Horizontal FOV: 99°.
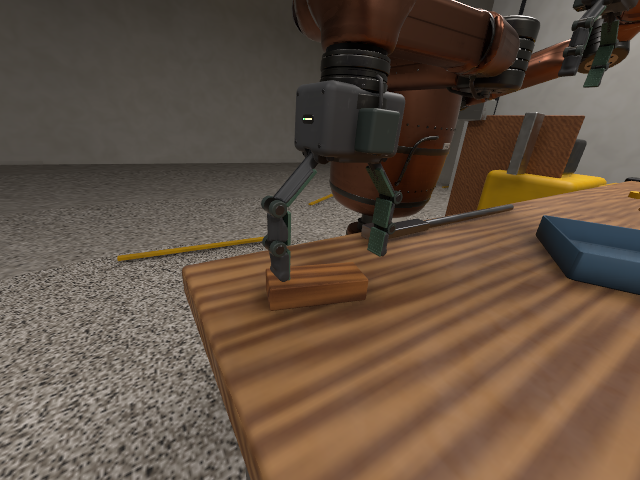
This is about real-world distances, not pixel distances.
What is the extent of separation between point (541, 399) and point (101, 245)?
2915 mm

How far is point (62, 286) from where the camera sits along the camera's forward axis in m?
1.74

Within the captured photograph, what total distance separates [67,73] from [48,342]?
6.49 metres

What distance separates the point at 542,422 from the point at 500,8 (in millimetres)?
6610

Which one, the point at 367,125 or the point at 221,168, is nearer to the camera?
the point at 367,125

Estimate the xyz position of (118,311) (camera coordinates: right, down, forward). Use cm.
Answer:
(-114.7, 40.7, 155.1)

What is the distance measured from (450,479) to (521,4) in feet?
21.33

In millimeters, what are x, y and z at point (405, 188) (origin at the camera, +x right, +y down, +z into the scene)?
(272, -164, 865)

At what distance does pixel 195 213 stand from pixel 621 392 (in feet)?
11.57

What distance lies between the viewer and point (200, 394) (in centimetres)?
111.4

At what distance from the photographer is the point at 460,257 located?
19.19 inches

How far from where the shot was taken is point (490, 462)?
18.0 cm

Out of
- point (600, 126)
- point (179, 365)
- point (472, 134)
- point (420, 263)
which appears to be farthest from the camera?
point (600, 126)

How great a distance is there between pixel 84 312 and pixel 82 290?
0.27m

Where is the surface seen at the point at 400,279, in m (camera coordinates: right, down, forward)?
(0.118, 0.058, 0.399)

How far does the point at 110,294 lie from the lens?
1.69 meters

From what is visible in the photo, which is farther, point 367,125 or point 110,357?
point 110,357

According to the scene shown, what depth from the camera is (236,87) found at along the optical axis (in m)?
6.95

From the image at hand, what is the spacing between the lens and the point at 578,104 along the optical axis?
3989 millimetres

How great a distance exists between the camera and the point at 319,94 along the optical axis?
22.6 cm

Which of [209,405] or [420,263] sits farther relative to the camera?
[209,405]

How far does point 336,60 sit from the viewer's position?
22.9 centimetres

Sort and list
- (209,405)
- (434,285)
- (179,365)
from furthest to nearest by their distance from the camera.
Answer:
(179,365)
(209,405)
(434,285)
